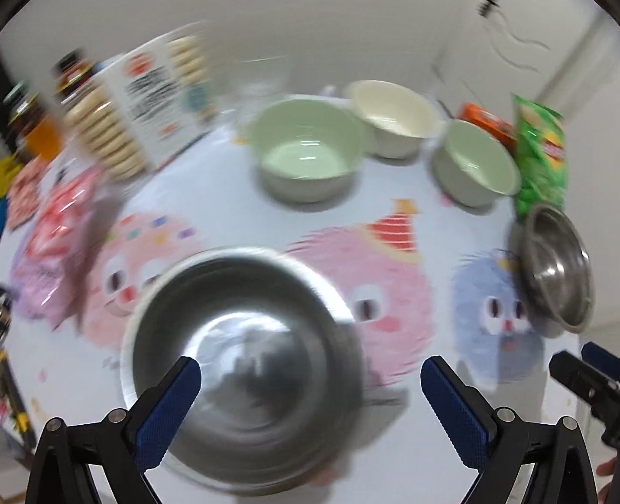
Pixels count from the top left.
Q1. How far is the spot at x=185, y=245 from where the picture was taken? No need to be exact.
A1. ~10 inches

Q2. Which is farther out, the spot at x=517, y=152 or the spot at x=386, y=377?
A2. the spot at x=517, y=152

Q3. Tell me how far into the scene the spot at x=98, y=262 sits, measured from the camera. No need to be exact.
A3. ~9 inches

Q4. Checking: how far is the spot at x=177, y=205 from my camera right now? No need to be exact.
A4. ~10 inches

Q5. Quick one: depth of the spot at x=321, y=138? No need to be exact.
A5. ~11 inches

Q6. From where this photo was taken, how far away is the spot at x=391, y=199? No need to be exact.
A6. ~11 inches

